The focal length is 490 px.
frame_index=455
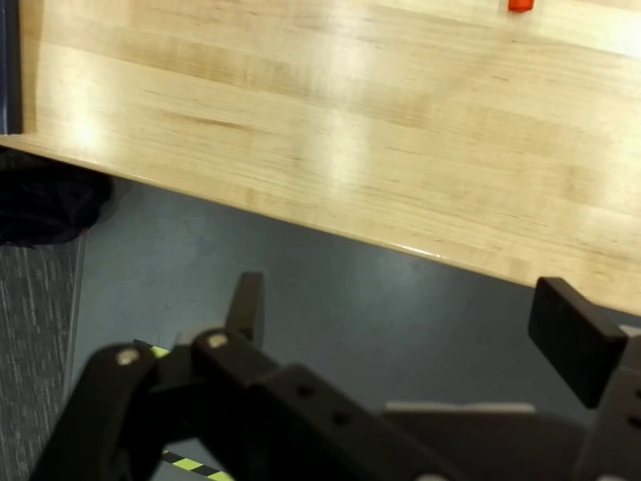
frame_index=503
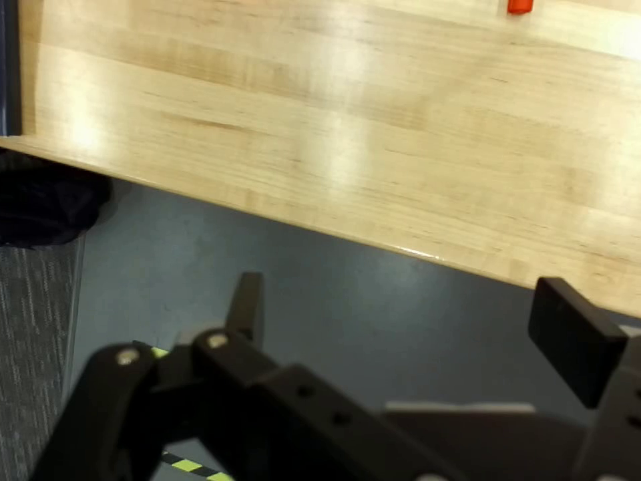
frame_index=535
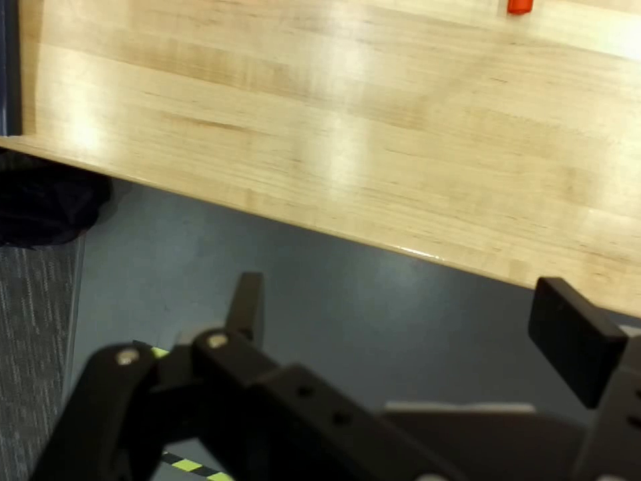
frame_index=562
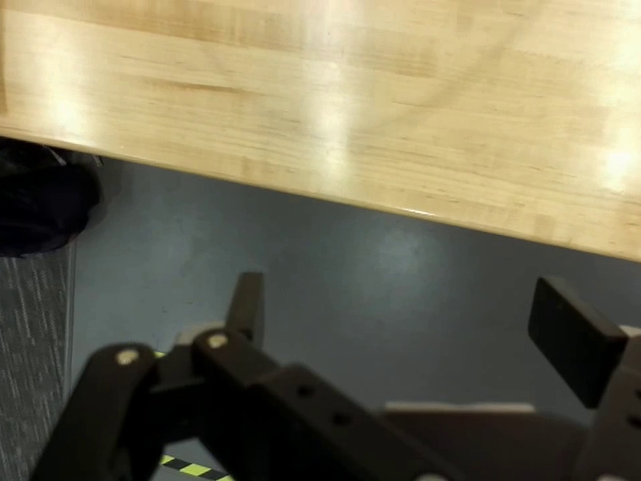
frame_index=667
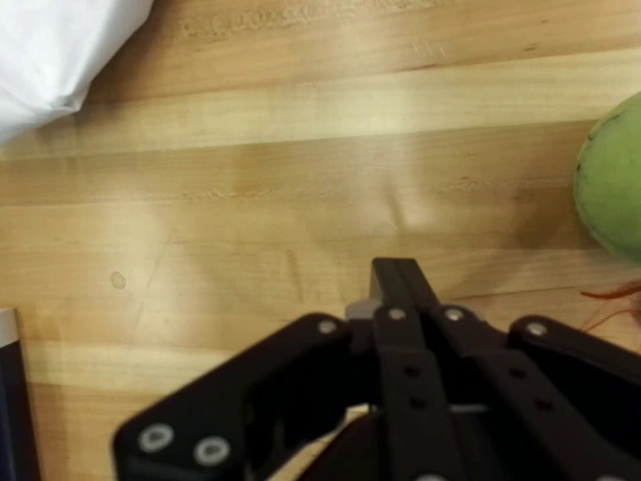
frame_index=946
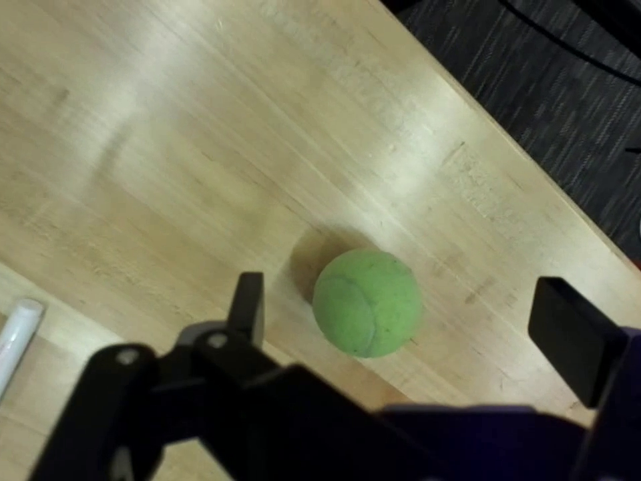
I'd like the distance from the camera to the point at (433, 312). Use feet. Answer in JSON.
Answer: {"result_ft": 1.1}
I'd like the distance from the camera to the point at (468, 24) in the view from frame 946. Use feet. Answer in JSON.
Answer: {"result_ft": 4.3}
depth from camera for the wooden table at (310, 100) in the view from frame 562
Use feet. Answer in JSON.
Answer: {"result_ft": 1.2}
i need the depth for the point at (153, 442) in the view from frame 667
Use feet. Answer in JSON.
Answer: {"result_ft": 0.3}
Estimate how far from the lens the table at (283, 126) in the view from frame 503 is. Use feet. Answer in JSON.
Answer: {"result_ft": 1.3}
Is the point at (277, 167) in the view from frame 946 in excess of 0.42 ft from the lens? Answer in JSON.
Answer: {"result": true}
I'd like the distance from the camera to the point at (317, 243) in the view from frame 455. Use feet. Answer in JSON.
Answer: {"result_ft": 4.8}
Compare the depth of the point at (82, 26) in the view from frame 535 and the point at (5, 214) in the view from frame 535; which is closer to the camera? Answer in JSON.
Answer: {"result": "point at (82, 26) in the view from frame 535"}
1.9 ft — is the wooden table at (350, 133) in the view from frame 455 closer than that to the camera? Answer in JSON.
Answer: {"result": true}
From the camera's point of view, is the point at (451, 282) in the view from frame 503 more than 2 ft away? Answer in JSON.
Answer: {"result": true}
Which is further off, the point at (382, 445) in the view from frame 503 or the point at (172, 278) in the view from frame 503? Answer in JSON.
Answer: {"result": "point at (172, 278) in the view from frame 503"}
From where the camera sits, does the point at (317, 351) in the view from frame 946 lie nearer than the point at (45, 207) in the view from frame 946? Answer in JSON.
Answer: {"result": false}
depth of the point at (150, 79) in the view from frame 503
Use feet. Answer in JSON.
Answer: {"result_ft": 1.3}
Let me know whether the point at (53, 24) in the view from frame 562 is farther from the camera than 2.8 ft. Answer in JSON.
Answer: {"result": false}
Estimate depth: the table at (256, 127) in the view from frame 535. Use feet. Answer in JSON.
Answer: {"result_ft": 1.3}
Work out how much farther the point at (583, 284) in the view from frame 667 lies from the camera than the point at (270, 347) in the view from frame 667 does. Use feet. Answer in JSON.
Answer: {"result_ft": 0.3}
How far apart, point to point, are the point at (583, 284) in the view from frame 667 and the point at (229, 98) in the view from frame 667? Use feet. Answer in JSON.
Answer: {"result_ft": 0.6}
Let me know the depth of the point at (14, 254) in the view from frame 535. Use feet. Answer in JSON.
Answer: {"result_ft": 5.4}
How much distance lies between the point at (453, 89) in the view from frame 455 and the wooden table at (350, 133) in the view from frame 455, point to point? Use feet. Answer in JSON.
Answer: {"result_ft": 0.3}
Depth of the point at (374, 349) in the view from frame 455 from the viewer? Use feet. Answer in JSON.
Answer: {"result_ft": 5.0}
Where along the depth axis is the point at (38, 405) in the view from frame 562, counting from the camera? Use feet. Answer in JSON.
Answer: {"result_ft": 5.7}
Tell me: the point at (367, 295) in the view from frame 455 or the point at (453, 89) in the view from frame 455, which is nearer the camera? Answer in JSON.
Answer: {"result": "point at (453, 89) in the view from frame 455"}
